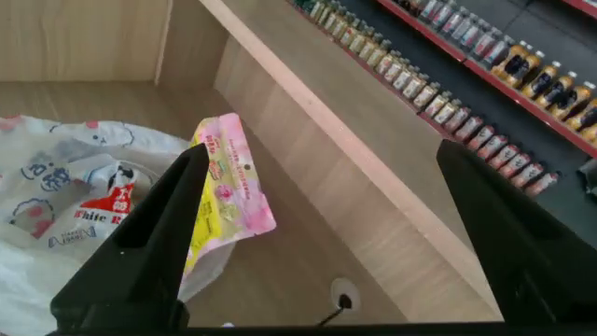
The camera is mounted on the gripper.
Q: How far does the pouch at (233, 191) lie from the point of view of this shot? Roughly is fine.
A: 33 cm.
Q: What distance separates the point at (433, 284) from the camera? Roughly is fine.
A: 48 cm.
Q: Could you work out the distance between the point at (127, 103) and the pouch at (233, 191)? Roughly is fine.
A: 40 cm.
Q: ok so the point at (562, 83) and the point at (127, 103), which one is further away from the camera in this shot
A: The point at (562, 83).
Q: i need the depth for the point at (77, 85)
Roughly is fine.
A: 57 cm.
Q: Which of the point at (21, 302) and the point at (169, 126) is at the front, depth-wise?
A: The point at (21, 302).
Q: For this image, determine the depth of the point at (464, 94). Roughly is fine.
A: 194 cm.
